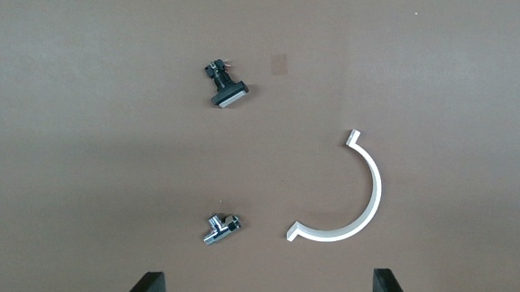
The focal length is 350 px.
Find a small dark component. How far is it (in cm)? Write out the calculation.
Pixel: (230, 91)
Endpoints: (209, 64), (234, 101)
Size in the image = sqrt((234 - 209)^2 + (101 - 64)^2) = 45 px
True size ≈ 6.3 cm
Distance = focal length * true size / size in the image = 350 * 6.3 / 45 = 49.0 cm
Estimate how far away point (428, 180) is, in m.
0.542
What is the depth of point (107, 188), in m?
0.527
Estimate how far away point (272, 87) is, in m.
0.517
